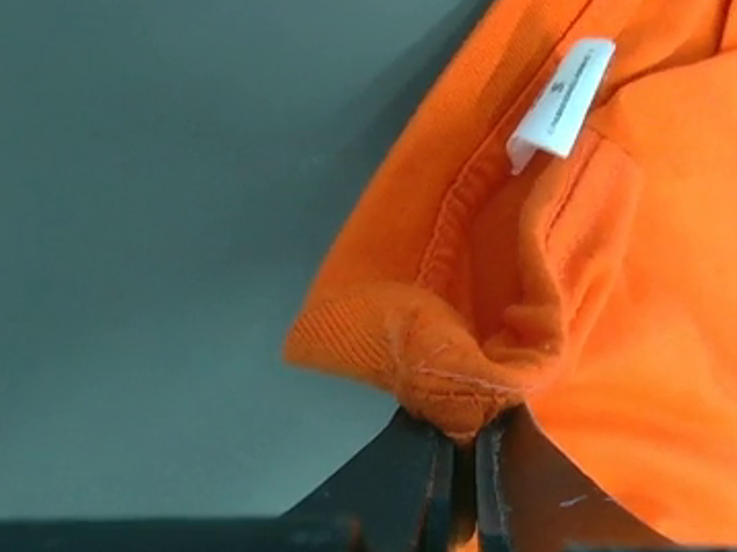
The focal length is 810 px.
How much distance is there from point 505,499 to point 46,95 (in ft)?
0.365

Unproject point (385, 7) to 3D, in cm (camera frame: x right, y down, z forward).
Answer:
(0.4, -5.5, 16.5)

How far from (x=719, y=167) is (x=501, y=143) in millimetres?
67

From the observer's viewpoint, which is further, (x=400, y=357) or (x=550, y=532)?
(x=400, y=357)

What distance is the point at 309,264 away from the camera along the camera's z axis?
174mm

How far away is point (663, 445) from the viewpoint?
0.199 m

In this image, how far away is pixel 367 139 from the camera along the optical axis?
0.561ft

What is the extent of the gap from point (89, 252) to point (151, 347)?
23mm

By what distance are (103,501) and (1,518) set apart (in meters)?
0.019

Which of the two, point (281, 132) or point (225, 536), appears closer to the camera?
point (225, 536)

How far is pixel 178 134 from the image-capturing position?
6.23 inches

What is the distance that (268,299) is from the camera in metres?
0.173

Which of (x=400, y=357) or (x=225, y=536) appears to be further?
(x=400, y=357)

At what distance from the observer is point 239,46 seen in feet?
0.516

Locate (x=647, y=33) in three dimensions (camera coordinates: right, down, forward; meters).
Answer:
(0.065, -0.056, 0.180)

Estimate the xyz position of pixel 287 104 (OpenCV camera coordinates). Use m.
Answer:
(-0.016, -0.034, 0.163)

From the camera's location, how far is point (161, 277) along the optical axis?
0.165 metres

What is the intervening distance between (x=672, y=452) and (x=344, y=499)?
0.143 metres

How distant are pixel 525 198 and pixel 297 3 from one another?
59mm

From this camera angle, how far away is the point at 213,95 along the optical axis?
158mm

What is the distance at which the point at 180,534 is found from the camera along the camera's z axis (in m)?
0.035

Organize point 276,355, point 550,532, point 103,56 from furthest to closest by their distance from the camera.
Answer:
point 276,355 → point 103,56 → point 550,532

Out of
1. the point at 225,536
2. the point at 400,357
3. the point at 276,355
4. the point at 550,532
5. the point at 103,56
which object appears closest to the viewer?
the point at 225,536
